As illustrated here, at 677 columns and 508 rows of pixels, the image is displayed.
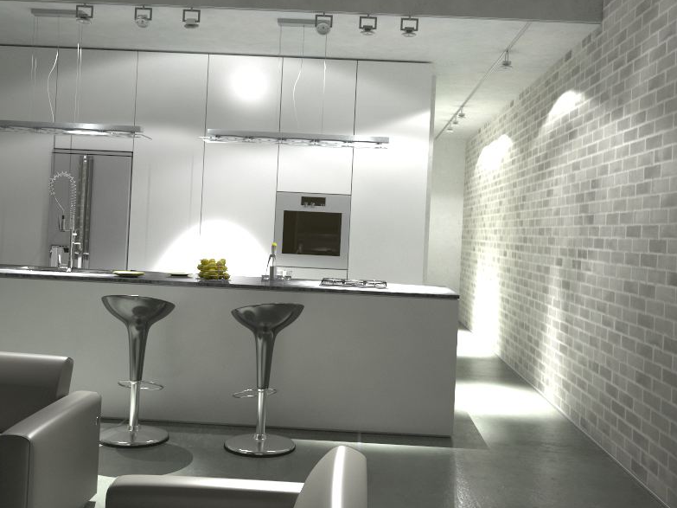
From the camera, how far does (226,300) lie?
17.4 ft

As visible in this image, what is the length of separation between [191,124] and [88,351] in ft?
8.73

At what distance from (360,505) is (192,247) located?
18.0 ft

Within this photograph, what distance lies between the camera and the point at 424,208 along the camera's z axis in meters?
7.14

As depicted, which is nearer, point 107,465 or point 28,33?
point 107,465

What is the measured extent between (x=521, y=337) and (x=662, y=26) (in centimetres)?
409

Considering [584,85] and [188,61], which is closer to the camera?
[584,85]

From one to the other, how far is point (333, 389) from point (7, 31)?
14.2 feet

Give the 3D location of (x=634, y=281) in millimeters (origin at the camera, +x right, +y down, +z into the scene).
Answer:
(1822, 170, 4733)

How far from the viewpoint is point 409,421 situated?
17.3 feet

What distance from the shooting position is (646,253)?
14.9ft

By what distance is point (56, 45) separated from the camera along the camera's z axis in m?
7.17

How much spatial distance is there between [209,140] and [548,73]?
3307mm

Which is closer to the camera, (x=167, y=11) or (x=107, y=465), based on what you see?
(x=107, y=465)

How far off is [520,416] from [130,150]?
4.23 meters

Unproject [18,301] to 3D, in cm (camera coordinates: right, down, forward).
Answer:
(-222, 33, 534)

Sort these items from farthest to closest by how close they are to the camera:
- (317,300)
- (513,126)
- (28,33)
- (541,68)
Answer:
(513,126) → (541,68) → (28,33) → (317,300)

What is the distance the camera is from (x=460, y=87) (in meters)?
8.30

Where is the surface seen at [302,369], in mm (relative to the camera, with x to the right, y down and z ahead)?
(-249, 794, 5298)

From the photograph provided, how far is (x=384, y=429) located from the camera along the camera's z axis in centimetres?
529

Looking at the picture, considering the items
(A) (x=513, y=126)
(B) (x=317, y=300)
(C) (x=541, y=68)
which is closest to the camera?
(B) (x=317, y=300)

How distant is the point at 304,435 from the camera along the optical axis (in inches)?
204

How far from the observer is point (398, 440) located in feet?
17.0
